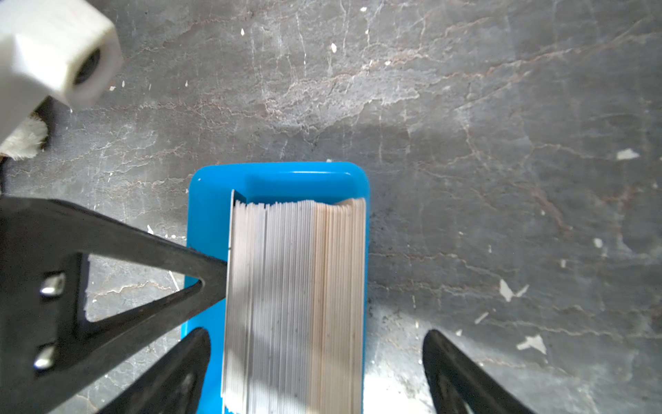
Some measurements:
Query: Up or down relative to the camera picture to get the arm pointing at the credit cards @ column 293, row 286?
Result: Up.
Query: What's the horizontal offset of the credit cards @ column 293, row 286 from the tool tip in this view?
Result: 0.9 cm to the left.
